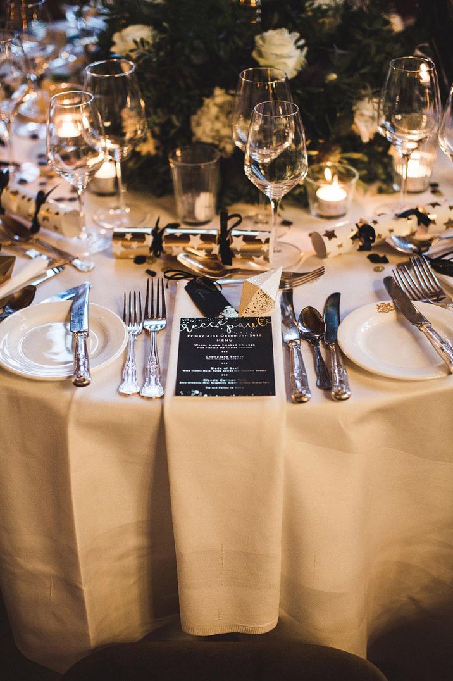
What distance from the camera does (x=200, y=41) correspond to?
1553 millimetres

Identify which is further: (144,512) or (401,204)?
(401,204)

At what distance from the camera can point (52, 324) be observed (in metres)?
1.17

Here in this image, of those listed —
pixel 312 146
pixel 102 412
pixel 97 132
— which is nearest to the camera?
pixel 102 412

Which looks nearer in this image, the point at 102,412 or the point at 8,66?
the point at 102,412

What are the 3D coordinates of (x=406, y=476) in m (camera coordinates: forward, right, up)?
(1.11, 0.31, -0.24)

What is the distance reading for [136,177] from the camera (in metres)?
1.73

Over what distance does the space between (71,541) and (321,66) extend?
1228 millimetres

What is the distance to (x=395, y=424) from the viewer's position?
3.40 ft

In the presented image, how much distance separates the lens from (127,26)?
1.67 metres

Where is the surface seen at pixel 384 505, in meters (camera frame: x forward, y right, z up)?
(1.15, 0.29, -0.30)

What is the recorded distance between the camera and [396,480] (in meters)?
1.12

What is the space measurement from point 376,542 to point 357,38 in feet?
3.93

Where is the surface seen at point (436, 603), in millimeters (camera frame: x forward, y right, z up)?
(1303, 430, -538)

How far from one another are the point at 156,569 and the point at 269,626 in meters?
0.24

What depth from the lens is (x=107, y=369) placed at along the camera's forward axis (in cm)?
107

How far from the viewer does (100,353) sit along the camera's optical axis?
42.9 inches

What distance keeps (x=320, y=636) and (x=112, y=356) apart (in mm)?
647

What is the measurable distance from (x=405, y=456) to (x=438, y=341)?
20 cm

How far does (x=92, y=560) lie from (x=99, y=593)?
9 centimetres

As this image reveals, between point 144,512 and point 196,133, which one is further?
point 196,133

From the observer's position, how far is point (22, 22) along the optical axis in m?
2.28

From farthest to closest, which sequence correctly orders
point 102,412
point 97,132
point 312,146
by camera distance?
point 312,146 > point 97,132 > point 102,412
